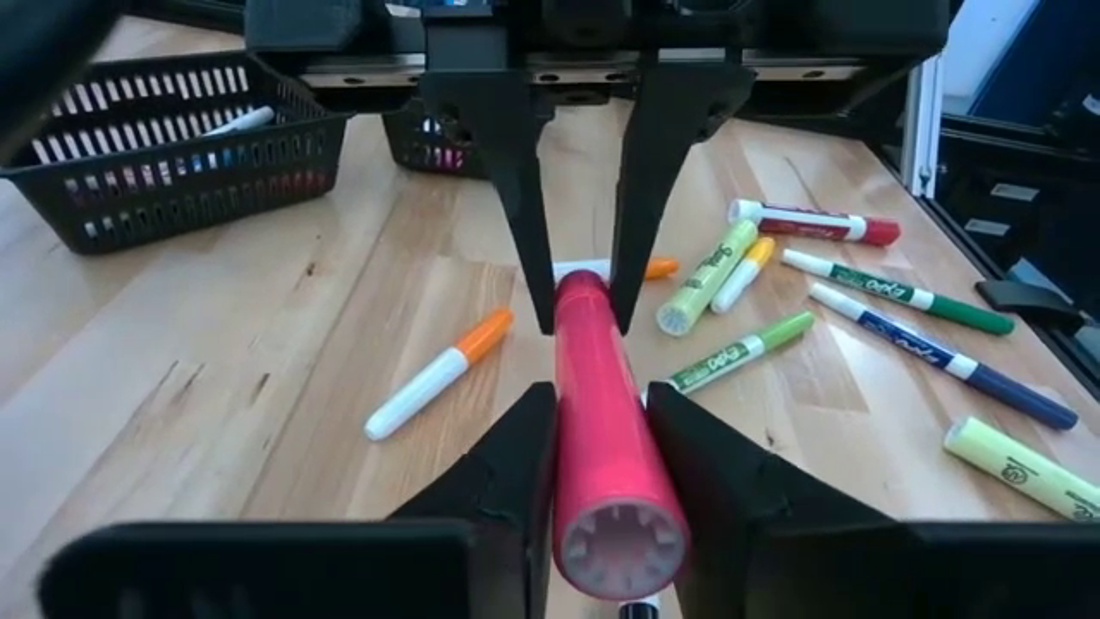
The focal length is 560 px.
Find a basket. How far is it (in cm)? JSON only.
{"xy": [128, 181], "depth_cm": 24.8}
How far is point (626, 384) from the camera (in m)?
0.103
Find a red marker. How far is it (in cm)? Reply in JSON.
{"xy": [621, 525], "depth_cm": 7.2}
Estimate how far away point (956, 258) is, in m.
0.393
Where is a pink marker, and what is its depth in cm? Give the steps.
Pixel: (784, 220)
Endpoints: (729, 212), (897, 235)
Span in pixels = √((897 - 729)² + (235 - 212)²) = 170 px
Physical span ≈ 12.0 cm
Distance = focal length · physical span / span in pixels = 560 · 12.0 / 170 = 39.5 cm
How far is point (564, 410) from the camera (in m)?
0.097
